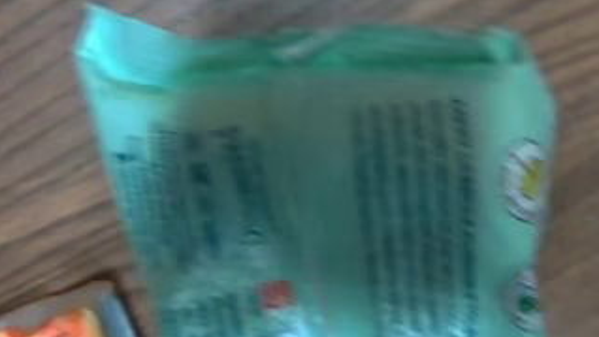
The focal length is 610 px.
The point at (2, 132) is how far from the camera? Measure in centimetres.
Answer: 20.2 cm
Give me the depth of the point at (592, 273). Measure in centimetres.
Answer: 21.3 cm
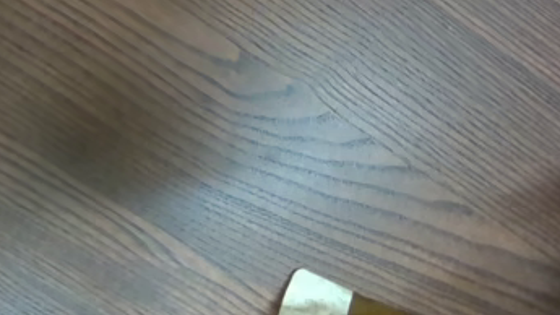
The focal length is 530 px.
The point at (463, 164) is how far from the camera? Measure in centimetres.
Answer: 36.7 cm
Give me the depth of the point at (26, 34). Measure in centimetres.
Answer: 30.4 cm
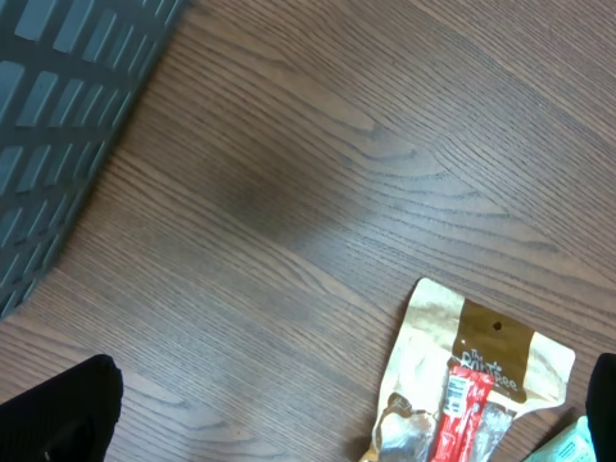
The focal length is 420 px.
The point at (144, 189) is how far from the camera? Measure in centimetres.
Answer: 34.0 cm
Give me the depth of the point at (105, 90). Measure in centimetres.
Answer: 25.7 cm
